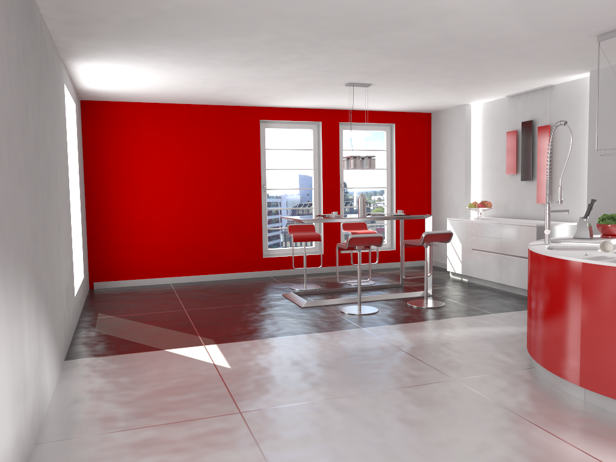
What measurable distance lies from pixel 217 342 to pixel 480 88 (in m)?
4.68

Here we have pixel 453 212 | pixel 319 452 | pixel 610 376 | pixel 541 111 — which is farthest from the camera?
pixel 453 212

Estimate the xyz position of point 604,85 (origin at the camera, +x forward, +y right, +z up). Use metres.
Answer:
(5.80, 3.22, 1.58)

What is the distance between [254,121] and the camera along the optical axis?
806 centimetres

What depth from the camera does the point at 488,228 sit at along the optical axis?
276 inches

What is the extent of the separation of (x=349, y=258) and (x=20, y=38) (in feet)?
21.1

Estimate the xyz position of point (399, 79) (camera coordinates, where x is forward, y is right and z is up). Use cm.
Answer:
(623, 107, 177)

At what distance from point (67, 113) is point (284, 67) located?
2799mm

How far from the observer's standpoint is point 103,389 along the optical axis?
3610 mm

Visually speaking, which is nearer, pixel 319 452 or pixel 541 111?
pixel 319 452

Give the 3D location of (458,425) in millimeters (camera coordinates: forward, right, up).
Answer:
(2976, 837, -1082)

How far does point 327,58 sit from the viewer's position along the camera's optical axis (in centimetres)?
518

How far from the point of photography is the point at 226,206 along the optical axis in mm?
8001

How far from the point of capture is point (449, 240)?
5.97 meters

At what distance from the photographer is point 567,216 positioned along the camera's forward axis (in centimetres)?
662

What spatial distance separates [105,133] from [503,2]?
555 centimetres

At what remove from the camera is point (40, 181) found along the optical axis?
3407 millimetres

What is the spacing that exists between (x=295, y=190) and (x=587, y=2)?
17.3 feet

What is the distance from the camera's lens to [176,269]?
7.82m

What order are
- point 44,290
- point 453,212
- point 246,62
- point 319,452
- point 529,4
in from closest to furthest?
1. point 319,452
2. point 44,290
3. point 529,4
4. point 246,62
5. point 453,212

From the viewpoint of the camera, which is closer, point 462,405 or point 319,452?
point 319,452

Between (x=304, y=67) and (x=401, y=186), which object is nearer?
(x=304, y=67)

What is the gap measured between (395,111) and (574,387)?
20.4ft
